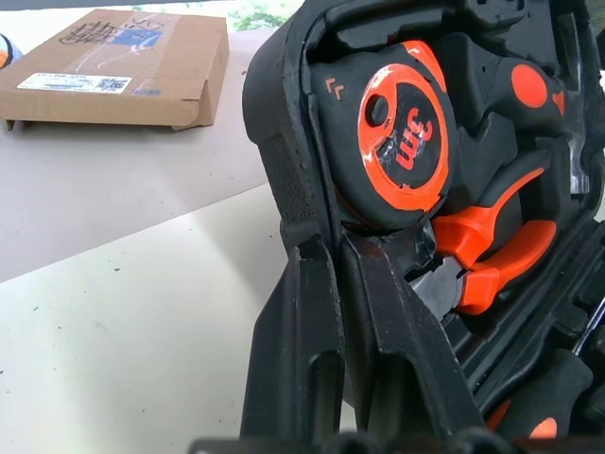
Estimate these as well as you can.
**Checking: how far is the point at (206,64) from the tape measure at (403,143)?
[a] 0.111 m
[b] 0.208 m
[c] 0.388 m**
b

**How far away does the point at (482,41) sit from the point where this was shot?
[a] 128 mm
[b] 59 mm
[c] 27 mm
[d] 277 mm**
a

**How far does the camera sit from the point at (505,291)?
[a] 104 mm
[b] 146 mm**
b

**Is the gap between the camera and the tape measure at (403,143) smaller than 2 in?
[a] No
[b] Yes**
a

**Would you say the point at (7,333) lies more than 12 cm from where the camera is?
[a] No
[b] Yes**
b

